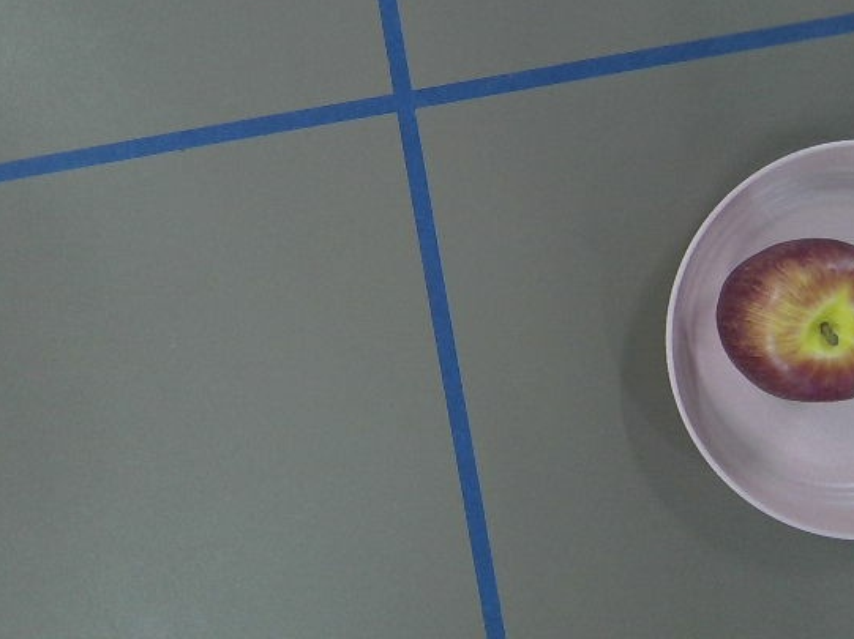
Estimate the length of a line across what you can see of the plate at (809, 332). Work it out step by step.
Physical size ≈ 19.4 cm
Edge pixels: (809, 149), (809, 530)
Apparent size = 530 − 149 = 381 px
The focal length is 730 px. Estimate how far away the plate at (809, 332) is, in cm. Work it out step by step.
Depth = focal length × physical size ÷ apparent size = 730 × 19.4 ÷ 381 = 37.2 cm
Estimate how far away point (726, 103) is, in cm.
39.7
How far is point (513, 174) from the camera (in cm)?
40.0
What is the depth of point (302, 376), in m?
0.403
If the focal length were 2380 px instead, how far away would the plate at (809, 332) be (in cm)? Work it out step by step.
Depth = focal length × physical size ÷ apparent size = 2380 × 19.4 ÷ 381 = 121.2 cm
